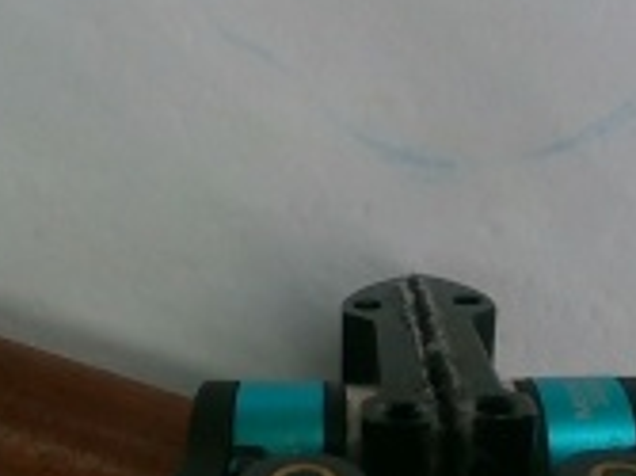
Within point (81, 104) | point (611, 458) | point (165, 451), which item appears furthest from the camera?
point (81, 104)

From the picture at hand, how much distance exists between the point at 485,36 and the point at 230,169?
3.8 centimetres

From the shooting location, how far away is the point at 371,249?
0.375 feet

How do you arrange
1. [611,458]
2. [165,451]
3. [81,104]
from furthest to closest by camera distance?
[81,104]
[165,451]
[611,458]

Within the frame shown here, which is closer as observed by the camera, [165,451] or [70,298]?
[165,451]

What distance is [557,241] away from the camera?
0.12 metres

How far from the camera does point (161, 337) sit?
0.373 feet

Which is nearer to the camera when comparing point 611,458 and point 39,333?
point 611,458

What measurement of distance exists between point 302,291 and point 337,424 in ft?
0.14

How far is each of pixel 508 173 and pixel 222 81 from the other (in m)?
0.04

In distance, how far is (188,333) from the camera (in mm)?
114

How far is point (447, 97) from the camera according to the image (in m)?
0.11

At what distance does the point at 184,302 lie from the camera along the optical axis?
0.372ft

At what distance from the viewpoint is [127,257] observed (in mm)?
113

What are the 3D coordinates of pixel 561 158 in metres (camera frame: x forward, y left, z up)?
(0.114, -0.033, 0.011)

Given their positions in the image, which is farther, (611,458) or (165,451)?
(165,451)

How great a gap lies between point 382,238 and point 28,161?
0.05 m

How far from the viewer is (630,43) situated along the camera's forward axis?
0.11m

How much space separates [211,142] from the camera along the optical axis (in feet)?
0.37

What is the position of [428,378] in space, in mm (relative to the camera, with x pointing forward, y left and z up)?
(77, -10, -13)

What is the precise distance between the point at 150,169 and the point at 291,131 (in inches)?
0.76

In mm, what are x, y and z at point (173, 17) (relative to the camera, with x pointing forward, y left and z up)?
(110, 19, 28)

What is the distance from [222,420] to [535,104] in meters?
0.07
